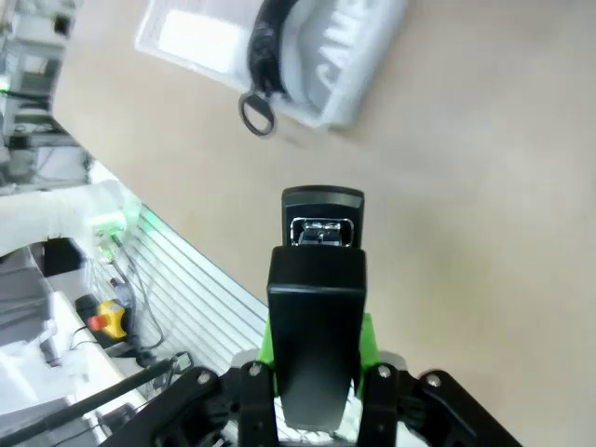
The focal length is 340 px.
<question>Tell me the distance from the viewpoint to pixel column 488, row 20.</question>
<answer>22.6 cm.</answer>
<question>Depth comparison between pixel column 101, row 25 and the black stapler at column 320, row 271: which is farther?</question>
<answer>Pixel column 101, row 25.</answer>
<question>How far off is pixel column 449, row 403 from whoever took this picture?</question>
<answer>8.3 cm.</answer>
<question>What's farther from the viewpoint: pixel column 171, row 217 or pixel column 128, row 218?</question>
<answer>Pixel column 128, row 218.</answer>
<question>Tell me how far it is between the black stapler at column 320, row 271 and pixel column 449, row 403.</question>
<answer>5.7 cm.</answer>
<question>How far off is pixel column 300, row 137 from whoever took this picture?</question>
<answer>33.6 cm.</answer>
<question>Checking: how far is pixel column 33, row 152 from my camera right now?</question>
<answer>163.1 cm.</answer>
<question>Calculate the distance from pixel column 488, row 20 to pixel column 171, row 217.</question>
<answer>44.5 cm.</answer>
